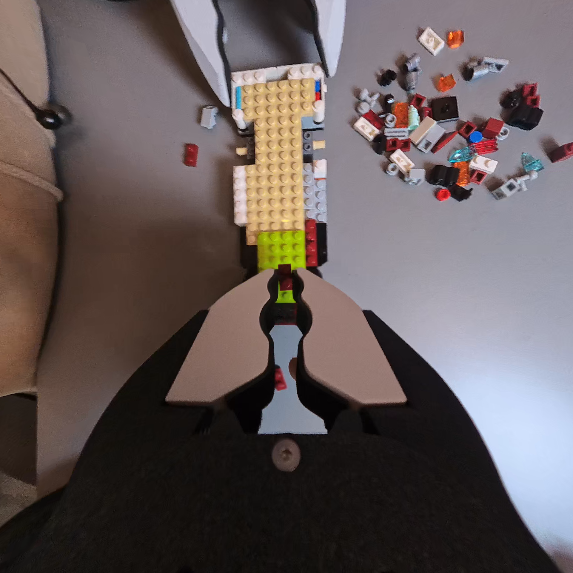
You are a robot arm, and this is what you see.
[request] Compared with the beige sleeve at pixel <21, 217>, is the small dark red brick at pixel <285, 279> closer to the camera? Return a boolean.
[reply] True
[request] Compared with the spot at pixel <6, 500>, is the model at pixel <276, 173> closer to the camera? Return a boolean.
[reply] True
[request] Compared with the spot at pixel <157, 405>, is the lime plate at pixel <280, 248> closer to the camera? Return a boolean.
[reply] False
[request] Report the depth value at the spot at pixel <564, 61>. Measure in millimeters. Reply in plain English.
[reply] The spot at pixel <564, 61> sits 164 millimetres from the camera.
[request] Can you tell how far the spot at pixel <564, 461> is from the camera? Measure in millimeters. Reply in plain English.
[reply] The spot at pixel <564, 461> appears at a camera distance of 164 millimetres.
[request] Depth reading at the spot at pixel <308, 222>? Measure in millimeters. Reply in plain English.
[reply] The estimated depth of the spot at pixel <308, 222> from the camera is 162 millimetres.
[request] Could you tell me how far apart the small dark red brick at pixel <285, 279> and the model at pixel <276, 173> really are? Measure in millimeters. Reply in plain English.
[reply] The distance of the small dark red brick at pixel <285, 279> from the model at pixel <276, 173> is about 77 millimetres.
